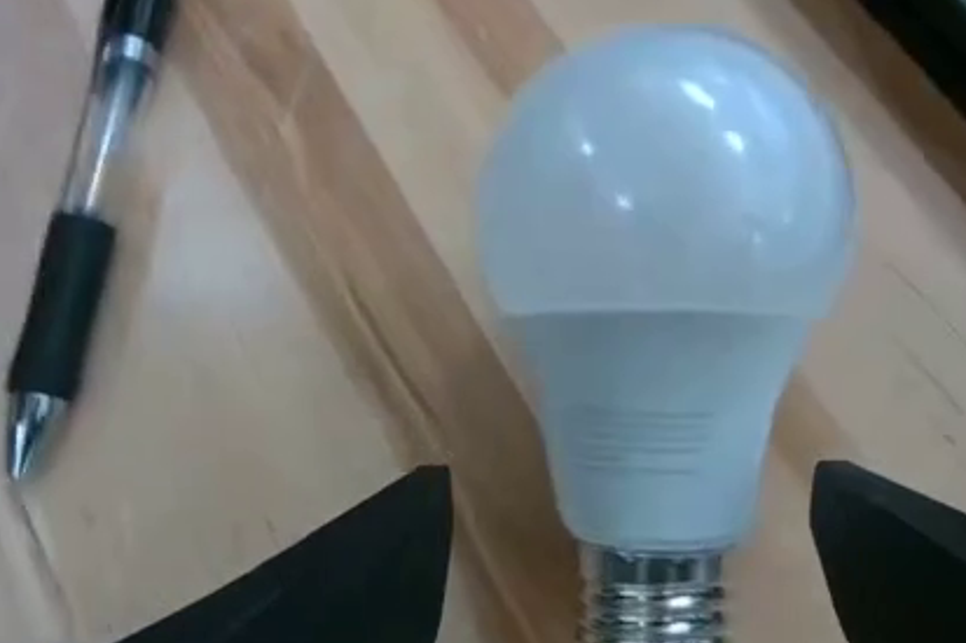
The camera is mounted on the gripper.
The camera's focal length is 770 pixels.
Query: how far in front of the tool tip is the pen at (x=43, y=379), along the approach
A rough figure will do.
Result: It's 4 cm.
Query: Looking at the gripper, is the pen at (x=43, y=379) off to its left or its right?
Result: That's left.
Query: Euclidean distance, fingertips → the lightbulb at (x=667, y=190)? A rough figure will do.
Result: About 4 cm from the lightbulb at (x=667, y=190).
